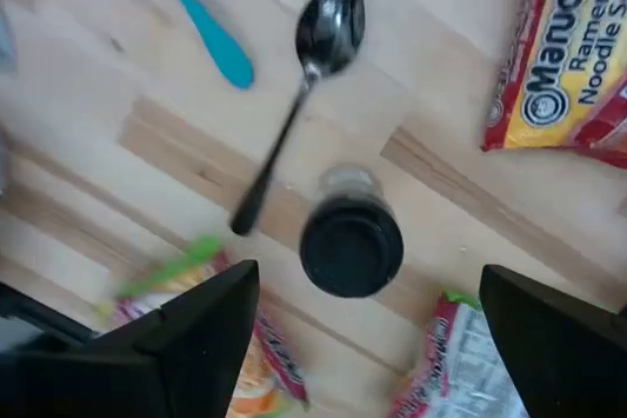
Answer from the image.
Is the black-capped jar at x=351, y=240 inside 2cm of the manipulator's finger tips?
Nope.
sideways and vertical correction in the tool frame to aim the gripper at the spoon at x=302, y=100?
Left: 3.3cm, then up: 3.8cm.
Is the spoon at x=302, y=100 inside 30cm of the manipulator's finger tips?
Yep.
